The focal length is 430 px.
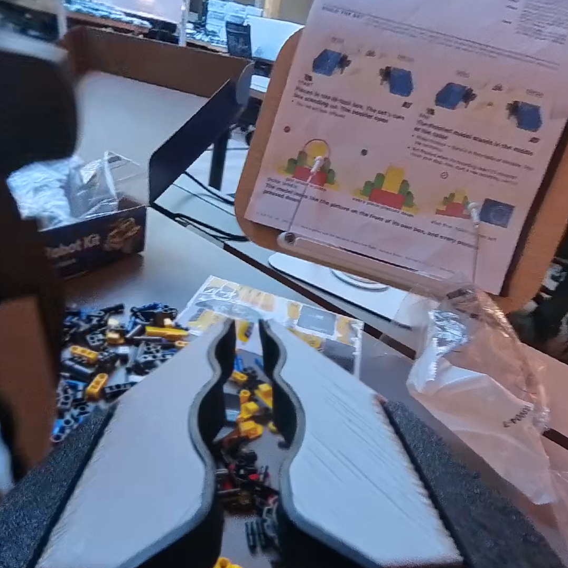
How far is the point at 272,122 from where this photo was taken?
1.662 ft

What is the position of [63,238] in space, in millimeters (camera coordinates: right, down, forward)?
(-215, -39, 412)

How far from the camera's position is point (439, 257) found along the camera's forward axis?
1.561 feet

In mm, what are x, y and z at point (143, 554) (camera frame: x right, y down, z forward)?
(-22, 41, 56)

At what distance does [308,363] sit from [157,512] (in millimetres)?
56

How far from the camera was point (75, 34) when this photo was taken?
730 mm

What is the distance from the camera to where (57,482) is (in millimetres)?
68

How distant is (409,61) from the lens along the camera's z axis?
506mm

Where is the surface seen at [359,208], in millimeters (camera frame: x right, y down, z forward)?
(77, -72, 490)

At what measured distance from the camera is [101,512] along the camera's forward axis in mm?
63

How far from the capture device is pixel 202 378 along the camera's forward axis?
3.99 inches

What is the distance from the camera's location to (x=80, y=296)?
41.8 centimetres

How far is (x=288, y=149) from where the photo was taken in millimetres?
502
